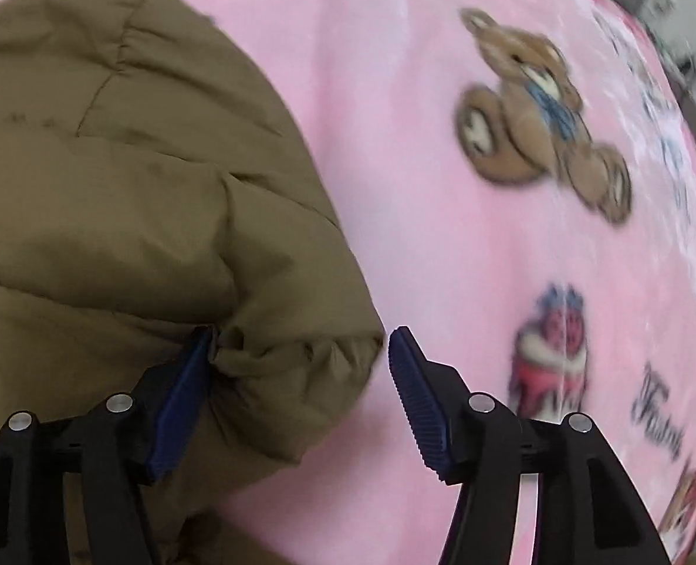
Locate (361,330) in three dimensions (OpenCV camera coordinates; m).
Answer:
(0.004, 0.014, 0.108)

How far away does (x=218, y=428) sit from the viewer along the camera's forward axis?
0.362 ft

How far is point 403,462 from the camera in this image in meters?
0.15

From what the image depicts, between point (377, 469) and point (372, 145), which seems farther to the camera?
point (372, 145)

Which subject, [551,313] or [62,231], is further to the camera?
[551,313]

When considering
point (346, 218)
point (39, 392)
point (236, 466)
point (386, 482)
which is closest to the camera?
point (39, 392)

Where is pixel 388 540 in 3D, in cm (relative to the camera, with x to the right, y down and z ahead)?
(2.3, 11.9, 13.5)

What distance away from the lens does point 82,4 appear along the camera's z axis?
10.0cm

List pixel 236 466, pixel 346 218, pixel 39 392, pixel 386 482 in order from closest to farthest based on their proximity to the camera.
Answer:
pixel 39 392
pixel 236 466
pixel 386 482
pixel 346 218

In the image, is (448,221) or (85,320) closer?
(85,320)

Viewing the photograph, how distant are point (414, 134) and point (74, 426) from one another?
20.9 cm

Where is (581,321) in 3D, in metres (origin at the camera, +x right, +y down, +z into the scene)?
(0.145, 0.027, 0.190)

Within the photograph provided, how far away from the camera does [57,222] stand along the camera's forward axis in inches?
3.30

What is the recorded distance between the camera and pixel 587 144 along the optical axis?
0.796 ft

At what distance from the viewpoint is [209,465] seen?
4.23 inches

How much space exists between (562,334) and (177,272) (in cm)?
19.7

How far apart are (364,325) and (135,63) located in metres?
0.15

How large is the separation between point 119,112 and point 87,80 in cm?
3.4

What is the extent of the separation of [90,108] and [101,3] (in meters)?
0.06

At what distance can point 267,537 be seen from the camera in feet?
0.41

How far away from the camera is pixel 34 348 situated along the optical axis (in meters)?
0.08

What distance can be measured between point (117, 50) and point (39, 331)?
0.13 metres

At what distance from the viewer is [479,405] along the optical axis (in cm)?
8.0
